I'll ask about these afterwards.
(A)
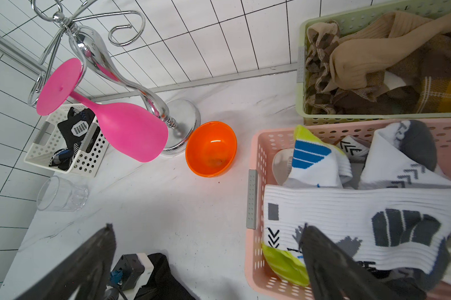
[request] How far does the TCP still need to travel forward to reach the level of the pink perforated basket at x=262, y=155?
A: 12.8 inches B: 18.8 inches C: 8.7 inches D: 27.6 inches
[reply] C
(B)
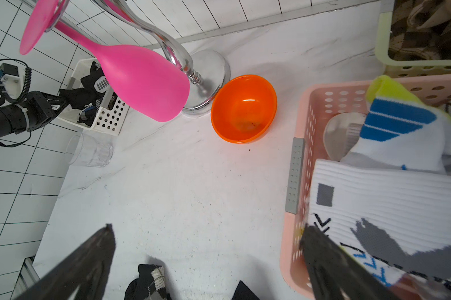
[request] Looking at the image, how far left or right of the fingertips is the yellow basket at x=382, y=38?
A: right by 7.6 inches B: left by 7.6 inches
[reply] A
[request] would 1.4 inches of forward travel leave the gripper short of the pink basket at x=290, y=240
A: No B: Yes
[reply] B
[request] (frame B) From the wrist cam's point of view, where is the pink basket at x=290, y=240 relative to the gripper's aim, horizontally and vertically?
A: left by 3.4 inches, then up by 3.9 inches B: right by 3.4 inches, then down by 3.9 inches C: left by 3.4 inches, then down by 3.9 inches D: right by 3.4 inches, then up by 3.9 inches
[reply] B
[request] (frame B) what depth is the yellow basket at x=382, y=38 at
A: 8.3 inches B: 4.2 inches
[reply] A
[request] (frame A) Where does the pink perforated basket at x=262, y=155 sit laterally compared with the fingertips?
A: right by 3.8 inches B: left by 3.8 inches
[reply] A
